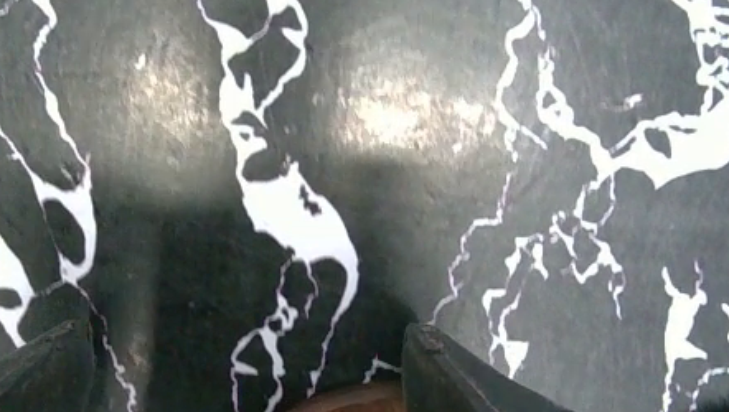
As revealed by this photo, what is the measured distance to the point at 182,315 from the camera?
147 mm

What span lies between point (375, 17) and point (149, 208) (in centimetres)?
5.9

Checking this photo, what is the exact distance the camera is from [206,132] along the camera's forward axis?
14.2 centimetres

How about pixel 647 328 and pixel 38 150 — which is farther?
pixel 647 328

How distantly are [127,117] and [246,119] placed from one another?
24 millimetres

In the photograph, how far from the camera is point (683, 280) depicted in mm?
160

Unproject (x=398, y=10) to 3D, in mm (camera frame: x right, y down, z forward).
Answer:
(6, -38, 143)

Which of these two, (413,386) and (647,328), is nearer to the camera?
(413,386)

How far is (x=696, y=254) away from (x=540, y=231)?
0.03 meters

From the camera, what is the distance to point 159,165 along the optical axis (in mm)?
142

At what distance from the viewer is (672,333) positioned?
162mm

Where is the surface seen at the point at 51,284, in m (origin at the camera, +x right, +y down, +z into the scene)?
(-0.065, 0.016, 0.142)

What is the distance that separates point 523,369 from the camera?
159mm

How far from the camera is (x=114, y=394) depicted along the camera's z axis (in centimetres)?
14.8

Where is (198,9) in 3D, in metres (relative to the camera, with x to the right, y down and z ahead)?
(-0.032, -0.038, 0.138)

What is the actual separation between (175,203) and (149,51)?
30 millimetres

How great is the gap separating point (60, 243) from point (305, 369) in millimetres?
58

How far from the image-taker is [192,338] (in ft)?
0.49

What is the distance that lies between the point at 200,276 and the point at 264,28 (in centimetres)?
5.1

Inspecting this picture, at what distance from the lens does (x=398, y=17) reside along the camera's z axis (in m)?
0.14
